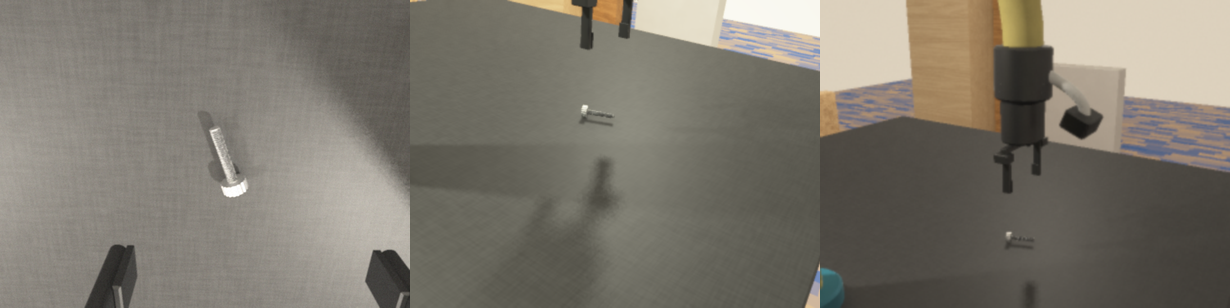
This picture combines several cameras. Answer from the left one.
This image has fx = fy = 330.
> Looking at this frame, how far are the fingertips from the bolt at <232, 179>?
8.5 centimeters
